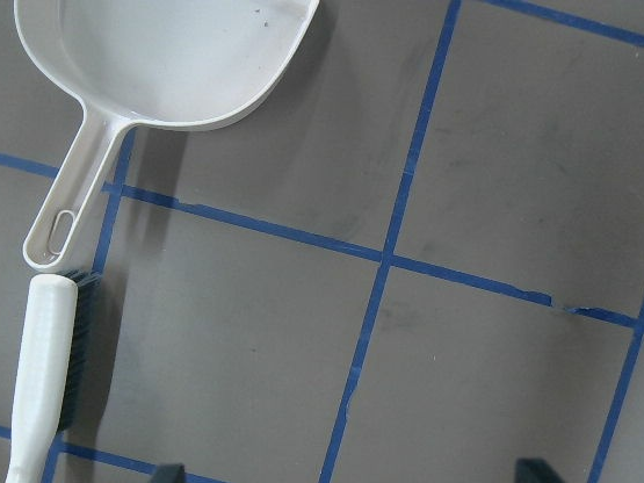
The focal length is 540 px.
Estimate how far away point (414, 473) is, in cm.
49.4
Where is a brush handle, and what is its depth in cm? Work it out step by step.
Location: (53, 293)
Edges: (12, 414), (57, 422)
Size in the image = √((57 − 12)² + (422 − 414)²) = 46 px
Real size ≈ 3.8 cm
Depth = focal length × real size ÷ size in the image = 540 × 3.8 ÷ 46 = 44.6 cm
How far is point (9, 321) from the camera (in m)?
0.482
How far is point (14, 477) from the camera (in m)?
0.422
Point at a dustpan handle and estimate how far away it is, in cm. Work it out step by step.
Location: (92, 153)
Edges: (37, 270), (108, 115)
Size in the image = √((108 − 37)² + (270 − 115)²) = 170 px
Real size ≈ 13.2 cm
Depth = focal length × real size ÷ size in the image = 540 × 13.2 ÷ 170 = 41.9 cm
